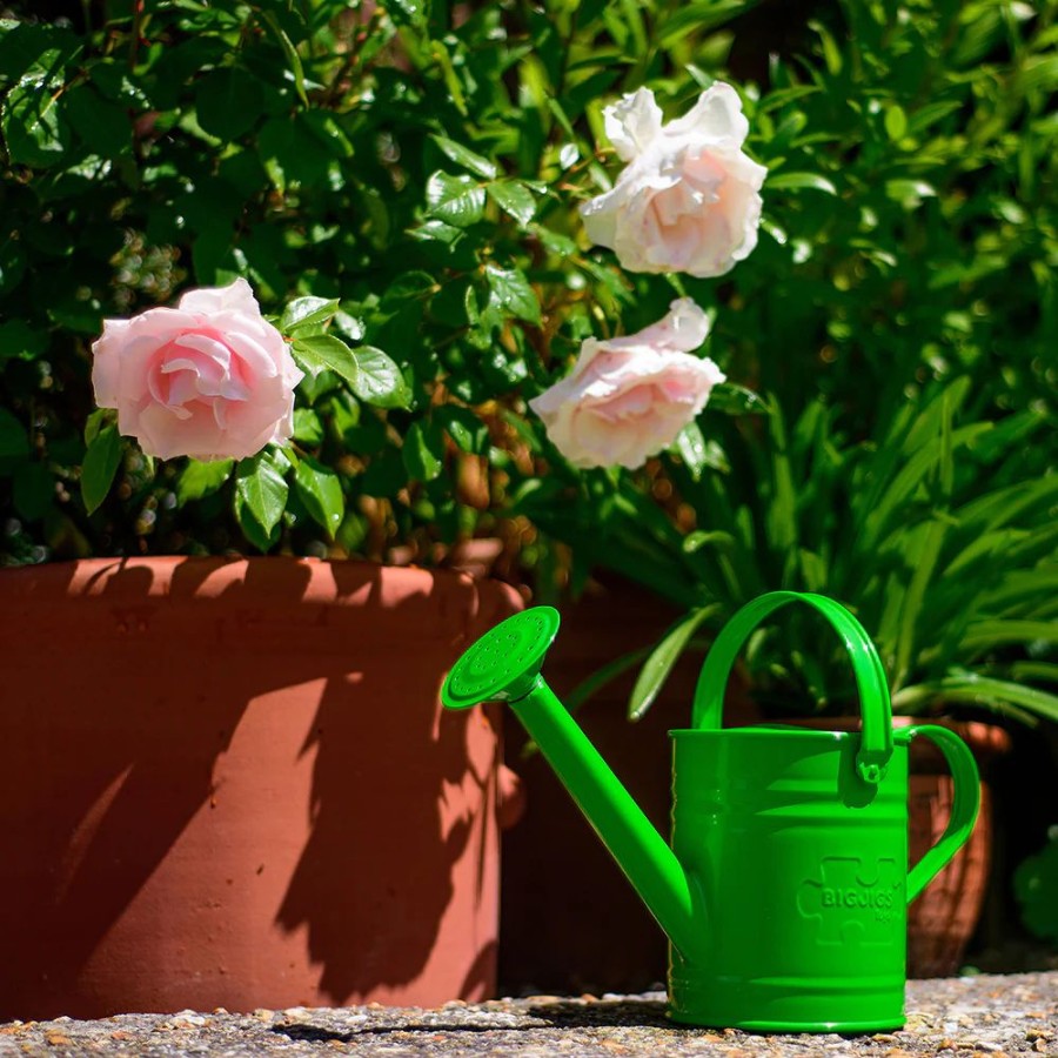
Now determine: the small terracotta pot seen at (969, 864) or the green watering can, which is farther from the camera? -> the small terracotta pot
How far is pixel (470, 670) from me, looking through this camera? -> 1061 mm
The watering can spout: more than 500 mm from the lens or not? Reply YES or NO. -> YES
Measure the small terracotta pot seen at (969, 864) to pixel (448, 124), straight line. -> 516 mm
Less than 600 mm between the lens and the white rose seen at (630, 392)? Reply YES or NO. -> NO
